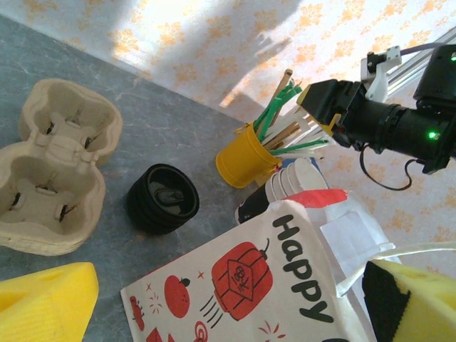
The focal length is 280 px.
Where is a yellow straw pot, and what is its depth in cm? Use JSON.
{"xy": [244, 159], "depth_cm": 53.8}
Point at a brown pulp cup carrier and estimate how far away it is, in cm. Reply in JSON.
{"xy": [53, 188], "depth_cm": 31.4}
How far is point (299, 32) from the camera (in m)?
0.597
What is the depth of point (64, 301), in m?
0.079
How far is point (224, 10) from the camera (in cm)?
52.6
